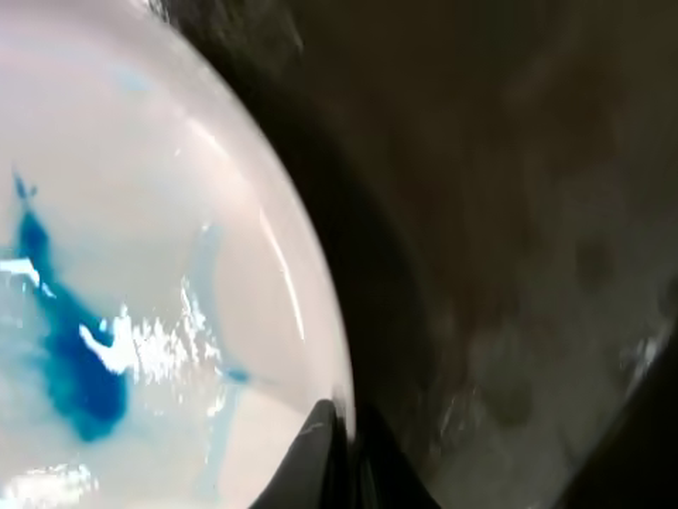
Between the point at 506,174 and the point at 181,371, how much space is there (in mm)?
81

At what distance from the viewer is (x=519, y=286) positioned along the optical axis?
0.312ft

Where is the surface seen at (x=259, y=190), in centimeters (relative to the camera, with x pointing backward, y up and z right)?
(-9.4, 1.3, -1.6)

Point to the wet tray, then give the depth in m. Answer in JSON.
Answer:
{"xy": [562, 212], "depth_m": 0.091}

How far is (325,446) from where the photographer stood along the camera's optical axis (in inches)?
2.82

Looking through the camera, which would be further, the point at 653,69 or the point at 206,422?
the point at 206,422

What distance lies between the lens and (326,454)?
2.73 inches

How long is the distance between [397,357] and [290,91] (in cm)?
6.1

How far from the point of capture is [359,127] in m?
0.094

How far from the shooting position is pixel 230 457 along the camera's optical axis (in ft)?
0.347

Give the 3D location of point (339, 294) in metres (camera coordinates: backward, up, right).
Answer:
(-0.098, -0.009, 0.000)

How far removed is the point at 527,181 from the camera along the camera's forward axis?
0.091 m

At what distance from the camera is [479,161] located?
0.301ft

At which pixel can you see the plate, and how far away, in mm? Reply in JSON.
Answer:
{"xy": [67, 283], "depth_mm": 103}

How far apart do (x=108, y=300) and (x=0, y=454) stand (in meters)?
0.056

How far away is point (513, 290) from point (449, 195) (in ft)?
0.079

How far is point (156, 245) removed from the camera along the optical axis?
9.7cm
